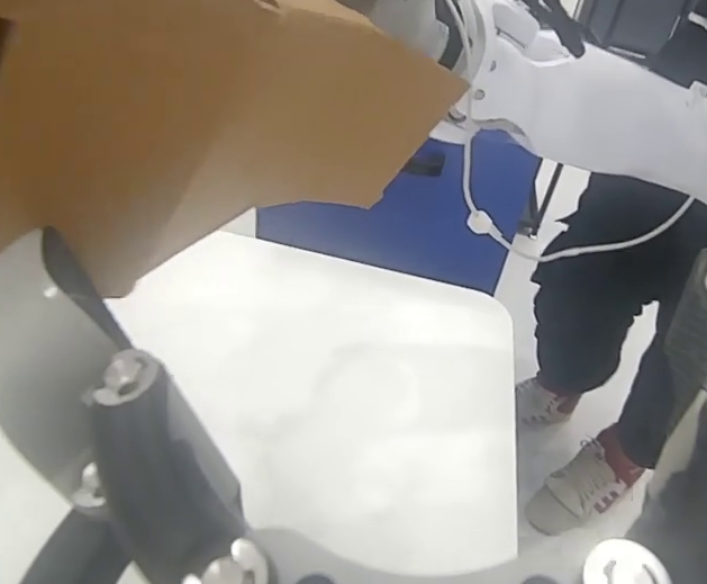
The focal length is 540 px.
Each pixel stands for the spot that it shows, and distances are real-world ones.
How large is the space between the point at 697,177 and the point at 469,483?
32.8cm

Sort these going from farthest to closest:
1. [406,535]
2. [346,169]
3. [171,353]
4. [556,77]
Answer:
[171,353], [406,535], [556,77], [346,169]

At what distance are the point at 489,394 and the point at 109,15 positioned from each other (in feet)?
1.778

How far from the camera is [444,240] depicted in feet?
2.650

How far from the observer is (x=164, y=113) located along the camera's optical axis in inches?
4.18

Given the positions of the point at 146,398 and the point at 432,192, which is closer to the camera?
the point at 146,398

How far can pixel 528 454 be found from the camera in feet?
4.275

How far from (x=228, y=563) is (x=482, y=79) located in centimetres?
30.5

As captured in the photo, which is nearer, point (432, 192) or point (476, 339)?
point (476, 339)

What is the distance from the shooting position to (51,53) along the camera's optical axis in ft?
0.303

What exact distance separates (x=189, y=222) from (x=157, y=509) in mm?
72

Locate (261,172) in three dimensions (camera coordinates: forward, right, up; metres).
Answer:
(0.151, -0.025, 0.033)

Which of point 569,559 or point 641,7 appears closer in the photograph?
point 569,559

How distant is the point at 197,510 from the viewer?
0.252 ft

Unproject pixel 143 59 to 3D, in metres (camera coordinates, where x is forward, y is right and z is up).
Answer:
(0.098, -0.038, 0.042)

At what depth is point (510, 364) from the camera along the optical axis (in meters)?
0.611

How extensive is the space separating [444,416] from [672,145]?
1.092 feet

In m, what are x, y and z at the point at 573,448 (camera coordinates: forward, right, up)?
(1.323, 0.548, -0.394)

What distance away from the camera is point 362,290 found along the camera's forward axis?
2.220ft

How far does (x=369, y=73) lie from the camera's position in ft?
0.572

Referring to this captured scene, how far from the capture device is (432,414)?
55.0 centimetres

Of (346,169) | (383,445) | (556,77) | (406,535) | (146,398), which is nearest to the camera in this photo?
(146,398)

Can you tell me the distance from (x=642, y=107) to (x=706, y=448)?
0.335 meters
